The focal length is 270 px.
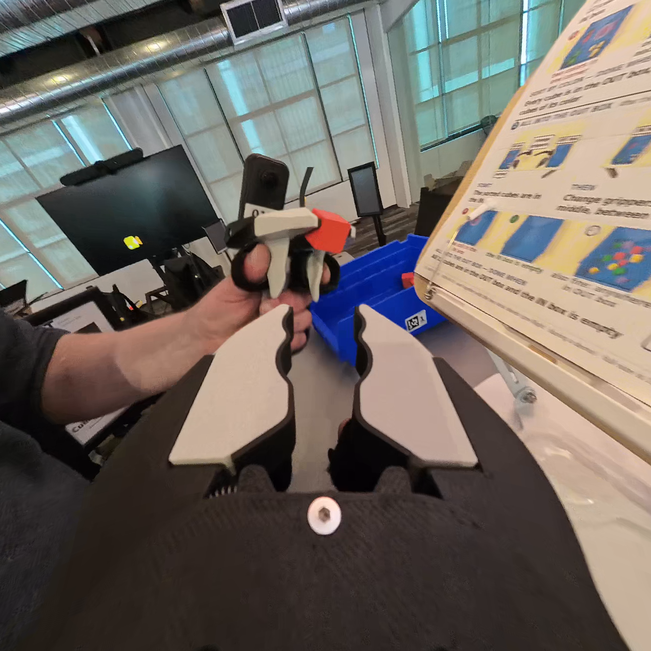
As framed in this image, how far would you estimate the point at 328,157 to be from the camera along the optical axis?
4.79 m

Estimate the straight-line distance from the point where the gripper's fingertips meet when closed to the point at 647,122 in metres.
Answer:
0.21

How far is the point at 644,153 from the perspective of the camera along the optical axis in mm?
153

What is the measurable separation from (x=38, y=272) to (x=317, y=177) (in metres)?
4.77

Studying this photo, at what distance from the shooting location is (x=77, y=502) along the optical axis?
9.18 inches

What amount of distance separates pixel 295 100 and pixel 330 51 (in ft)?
2.74

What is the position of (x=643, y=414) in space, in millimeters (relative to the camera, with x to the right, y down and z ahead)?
(131, 37, 113)

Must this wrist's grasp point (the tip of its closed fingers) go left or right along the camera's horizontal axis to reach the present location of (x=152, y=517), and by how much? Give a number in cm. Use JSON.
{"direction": "left", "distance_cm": 3.3}

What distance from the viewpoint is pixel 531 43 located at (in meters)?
4.21

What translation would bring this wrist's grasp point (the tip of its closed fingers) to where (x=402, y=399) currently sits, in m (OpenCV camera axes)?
(0.022, 0.029, -0.066)

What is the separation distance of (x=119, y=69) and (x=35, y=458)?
472.3cm

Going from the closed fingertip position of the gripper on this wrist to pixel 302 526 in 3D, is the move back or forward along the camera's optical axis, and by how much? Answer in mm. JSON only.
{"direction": "back", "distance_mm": 96}

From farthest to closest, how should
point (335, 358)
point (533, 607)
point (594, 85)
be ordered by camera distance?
point (335, 358)
point (594, 85)
point (533, 607)

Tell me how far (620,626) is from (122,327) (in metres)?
0.90

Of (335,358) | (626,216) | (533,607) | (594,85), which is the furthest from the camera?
(335,358)

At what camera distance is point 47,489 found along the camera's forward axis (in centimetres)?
21.6

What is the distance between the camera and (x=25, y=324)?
0.28 metres

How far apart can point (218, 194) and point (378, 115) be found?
9.897 ft

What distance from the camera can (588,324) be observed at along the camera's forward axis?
0.495 feet

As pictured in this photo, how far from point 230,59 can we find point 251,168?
531.2 cm

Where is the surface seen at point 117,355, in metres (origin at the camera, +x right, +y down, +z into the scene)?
(-0.231, 0.034, 0.304)

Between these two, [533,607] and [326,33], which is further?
[326,33]

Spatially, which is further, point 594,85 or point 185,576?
point 594,85

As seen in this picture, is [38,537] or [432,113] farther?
[432,113]

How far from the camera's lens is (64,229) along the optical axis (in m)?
3.04

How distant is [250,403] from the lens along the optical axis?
2.99 inches

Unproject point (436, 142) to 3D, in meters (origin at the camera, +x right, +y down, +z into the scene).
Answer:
(1.900, -3.120, 4.659)
